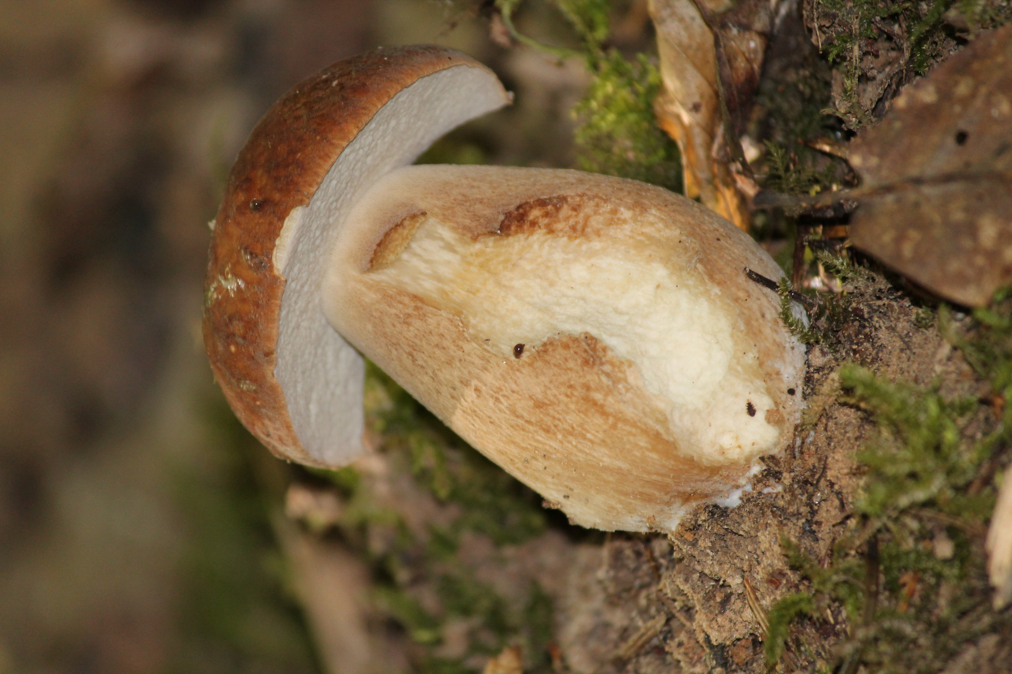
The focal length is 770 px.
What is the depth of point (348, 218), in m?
0.123
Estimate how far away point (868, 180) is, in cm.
9.6
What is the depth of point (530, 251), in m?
0.110
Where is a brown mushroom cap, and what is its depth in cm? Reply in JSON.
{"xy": [298, 225], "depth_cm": 10.8}
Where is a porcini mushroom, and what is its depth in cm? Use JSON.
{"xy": [492, 301], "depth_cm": 11.1}
